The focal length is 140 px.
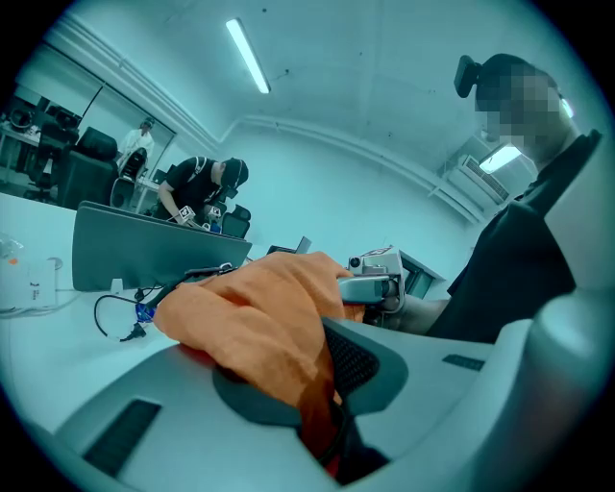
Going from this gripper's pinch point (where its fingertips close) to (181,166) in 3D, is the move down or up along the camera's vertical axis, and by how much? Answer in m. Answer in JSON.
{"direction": "up", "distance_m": 0.559}

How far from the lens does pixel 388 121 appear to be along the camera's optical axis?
1595 mm

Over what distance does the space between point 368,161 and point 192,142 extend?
337.6 cm

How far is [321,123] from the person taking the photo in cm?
216.1

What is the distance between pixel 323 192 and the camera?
2.176 meters

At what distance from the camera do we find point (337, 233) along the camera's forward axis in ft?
6.903

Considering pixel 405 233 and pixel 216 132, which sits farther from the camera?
pixel 216 132

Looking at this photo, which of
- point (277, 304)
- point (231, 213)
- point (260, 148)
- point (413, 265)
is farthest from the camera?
point (260, 148)

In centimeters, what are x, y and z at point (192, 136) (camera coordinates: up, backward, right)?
(215.7, -200.4, -225.4)

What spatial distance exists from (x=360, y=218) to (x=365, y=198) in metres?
0.335

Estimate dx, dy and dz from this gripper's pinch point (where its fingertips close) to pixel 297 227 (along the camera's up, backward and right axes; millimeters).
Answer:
(345, -2090, -159)

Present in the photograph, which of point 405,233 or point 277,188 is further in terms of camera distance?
point 277,188

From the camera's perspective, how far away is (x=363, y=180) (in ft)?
6.879

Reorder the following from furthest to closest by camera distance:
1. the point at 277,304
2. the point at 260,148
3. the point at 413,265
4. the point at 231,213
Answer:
the point at 260,148
the point at 413,265
the point at 231,213
the point at 277,304

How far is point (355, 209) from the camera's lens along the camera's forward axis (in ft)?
6.861

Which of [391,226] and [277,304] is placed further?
[391,226]

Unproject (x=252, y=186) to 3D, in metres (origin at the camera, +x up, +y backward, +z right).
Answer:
(1.050, -2.371, -0.970)

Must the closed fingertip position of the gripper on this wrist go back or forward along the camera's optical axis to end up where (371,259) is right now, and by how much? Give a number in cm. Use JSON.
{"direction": "forward", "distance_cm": 12.5}

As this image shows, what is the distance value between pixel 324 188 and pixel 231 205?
167.7cm

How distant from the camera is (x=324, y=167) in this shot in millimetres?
2202

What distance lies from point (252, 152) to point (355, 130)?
1920mm

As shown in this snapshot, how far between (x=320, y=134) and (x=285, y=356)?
2749 millimetres

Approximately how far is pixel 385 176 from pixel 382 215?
2.227 feet

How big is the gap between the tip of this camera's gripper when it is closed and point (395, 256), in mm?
166

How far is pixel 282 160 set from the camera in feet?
7.616

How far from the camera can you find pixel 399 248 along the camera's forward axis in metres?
1.957

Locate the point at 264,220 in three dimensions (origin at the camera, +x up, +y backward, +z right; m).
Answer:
(0.419, -2.288, -0.691)
